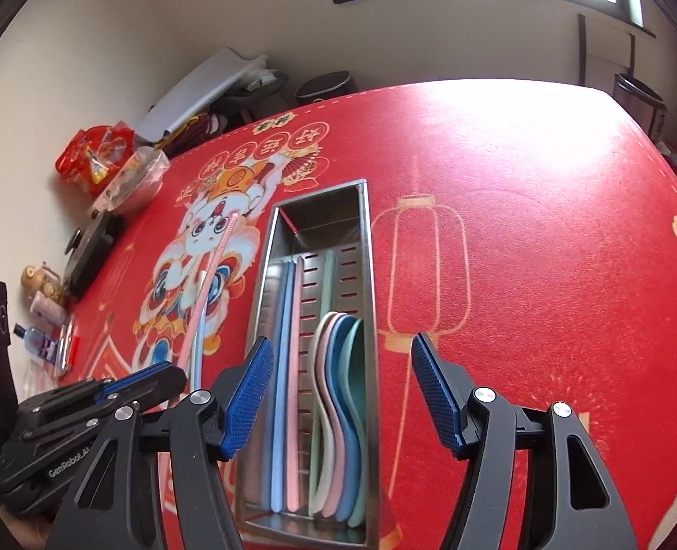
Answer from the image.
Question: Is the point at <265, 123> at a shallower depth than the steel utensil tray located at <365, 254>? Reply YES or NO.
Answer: NO

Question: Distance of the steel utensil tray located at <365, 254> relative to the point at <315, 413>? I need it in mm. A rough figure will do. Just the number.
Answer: 122

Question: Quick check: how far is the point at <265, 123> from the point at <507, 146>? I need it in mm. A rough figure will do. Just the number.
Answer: 470

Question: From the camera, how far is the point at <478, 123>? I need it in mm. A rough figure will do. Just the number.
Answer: 297

